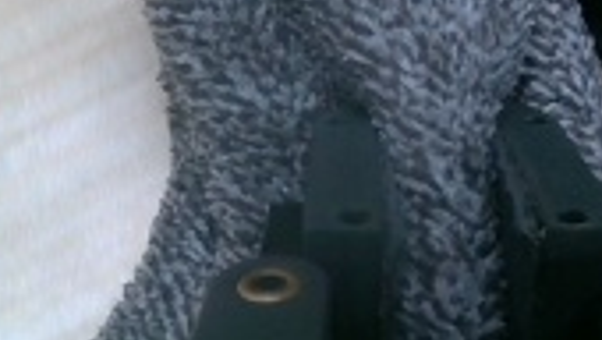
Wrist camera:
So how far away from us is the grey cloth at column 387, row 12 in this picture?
About 0.079 m.

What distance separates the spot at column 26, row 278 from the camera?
Depth: 0.119 m.

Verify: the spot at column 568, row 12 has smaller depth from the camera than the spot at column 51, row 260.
Yes.

